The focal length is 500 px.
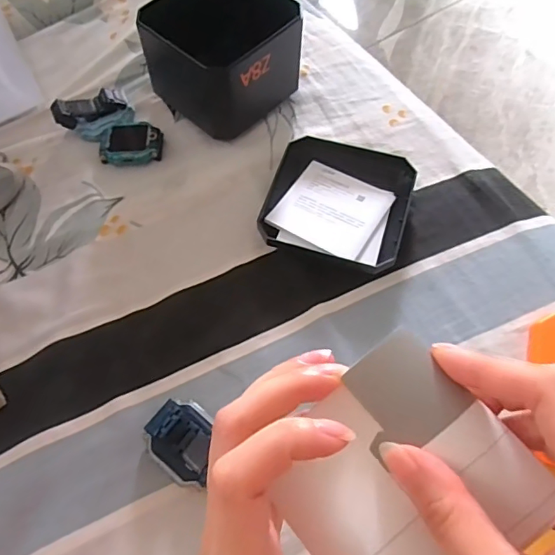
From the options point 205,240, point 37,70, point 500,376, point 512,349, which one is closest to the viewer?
point 500,376

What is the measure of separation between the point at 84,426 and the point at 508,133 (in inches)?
36.78

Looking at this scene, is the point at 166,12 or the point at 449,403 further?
the point at 166,12

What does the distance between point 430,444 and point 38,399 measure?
26.9cm

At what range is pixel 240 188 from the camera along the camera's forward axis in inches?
16.37

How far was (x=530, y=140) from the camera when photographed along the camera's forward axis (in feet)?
3.147

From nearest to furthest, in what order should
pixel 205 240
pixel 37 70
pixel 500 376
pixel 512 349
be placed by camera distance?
pixel 500 376 → pixel 512 349 → pixel 205 240 → pixel 37 70

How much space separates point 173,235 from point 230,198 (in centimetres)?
5.7

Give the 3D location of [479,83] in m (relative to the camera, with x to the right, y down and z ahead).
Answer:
(0.405, -0.390, 1.035)

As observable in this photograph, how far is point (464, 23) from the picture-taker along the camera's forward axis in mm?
1077

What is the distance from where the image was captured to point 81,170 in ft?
1.400

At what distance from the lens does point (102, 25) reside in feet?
1.729

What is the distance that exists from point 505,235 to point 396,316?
0.114 m

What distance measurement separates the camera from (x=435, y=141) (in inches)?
17.51

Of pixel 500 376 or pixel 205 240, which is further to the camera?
pixel 205 240

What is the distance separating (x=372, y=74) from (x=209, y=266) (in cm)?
25.6

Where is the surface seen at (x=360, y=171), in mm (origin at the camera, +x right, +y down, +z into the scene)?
(68, -89, 422)

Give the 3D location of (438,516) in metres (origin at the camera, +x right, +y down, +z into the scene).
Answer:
(0.051, 0.076, 0.163)

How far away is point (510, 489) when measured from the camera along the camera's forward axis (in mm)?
176

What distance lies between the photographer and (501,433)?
180 mm

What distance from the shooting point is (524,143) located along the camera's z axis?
956 millimetres

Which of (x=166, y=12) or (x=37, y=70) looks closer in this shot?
(x=166, y=12)

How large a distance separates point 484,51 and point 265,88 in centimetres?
86.2
